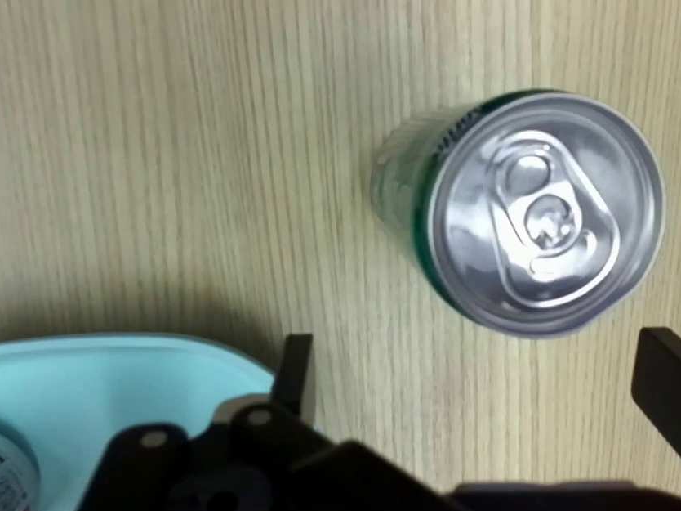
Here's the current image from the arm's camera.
How wide is the silver lid at x=544, y=219, for grasping purposes (metres)?
0.055 m
So how far is the silver lid at x=544, y=219 from the blue plate at x=58, y=391 (metres)?
0.200 m
I want the one farther from the camera, the blue plate at x=58, y=391 or the silver lid at x=544, y=219.
The blue plate
